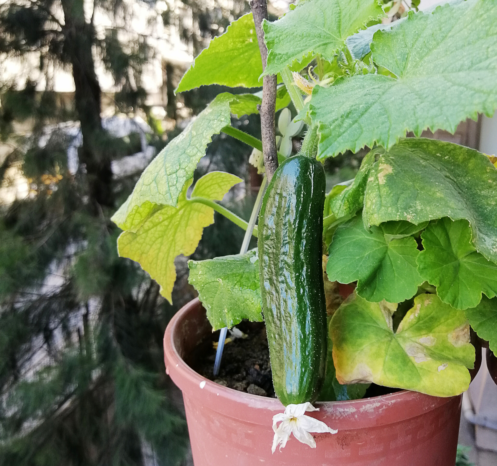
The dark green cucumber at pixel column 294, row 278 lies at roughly 387 millimeters from the camera.
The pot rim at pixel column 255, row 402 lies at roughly 382 millimeters from the camera.
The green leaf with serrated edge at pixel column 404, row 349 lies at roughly 400 millimeters from the camera.
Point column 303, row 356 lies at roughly 374 millimeters from the camera.
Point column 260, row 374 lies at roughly 484 millimeters from the camera.
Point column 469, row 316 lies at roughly 395 millimeters from the camera.
